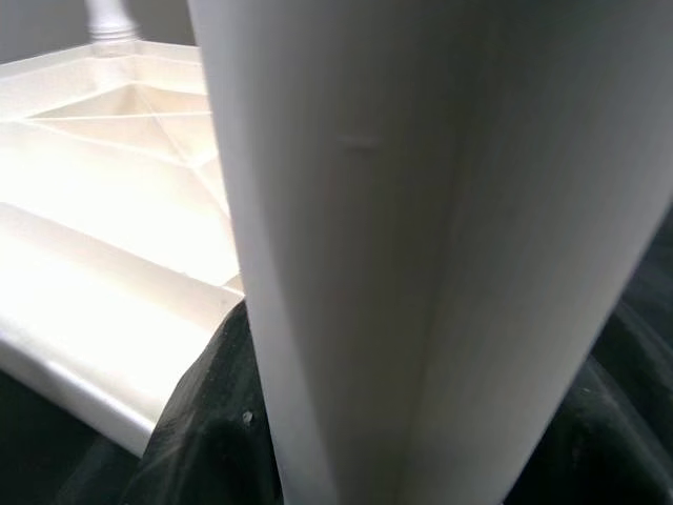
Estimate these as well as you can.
Q1. Which sits closer to the camera, the point at [373, 58] or the point at [300, 465], in this frame? Return JSON.
A1. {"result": "point at [373, 58]"}

Q2. Based on this photo, what's the distance between the point at [634, 346] and the point at [390, 155]? Give it in mm. Return JSON.
A2. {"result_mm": 48}

Q3. So how far away from us is the point at [390, 155] in this picture? Give it in mm. Return JSON.
A3. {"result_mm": 45}

